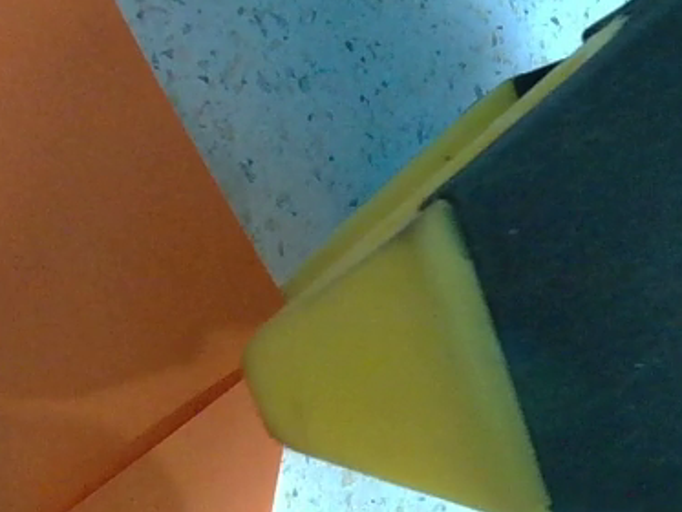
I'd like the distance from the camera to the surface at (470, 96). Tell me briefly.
Depth: 195 mm.
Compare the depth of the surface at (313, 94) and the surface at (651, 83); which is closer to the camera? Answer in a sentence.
That would be the surface at (651, 83).
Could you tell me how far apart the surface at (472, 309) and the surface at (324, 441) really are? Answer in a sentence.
That's roughly 28 mm.
